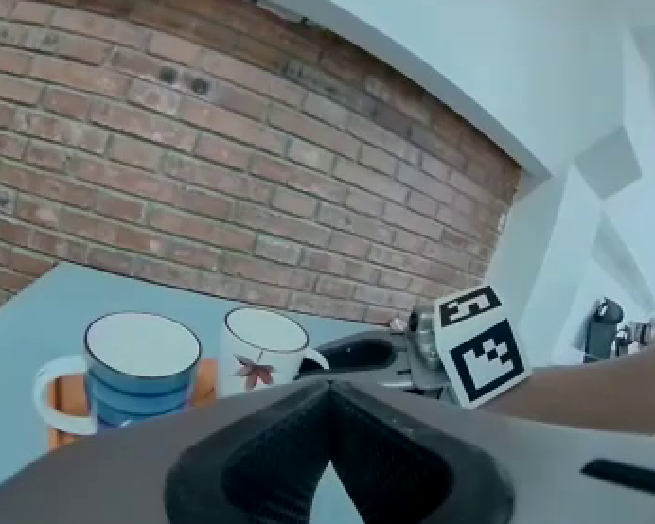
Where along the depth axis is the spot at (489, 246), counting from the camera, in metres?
Close to 0.961 metres.

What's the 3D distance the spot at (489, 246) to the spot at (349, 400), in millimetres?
~1045 millimetres

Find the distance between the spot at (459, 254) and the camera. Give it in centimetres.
That's 90.5 centimetres.

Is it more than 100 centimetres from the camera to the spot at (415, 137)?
No

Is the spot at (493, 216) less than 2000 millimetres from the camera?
Yes

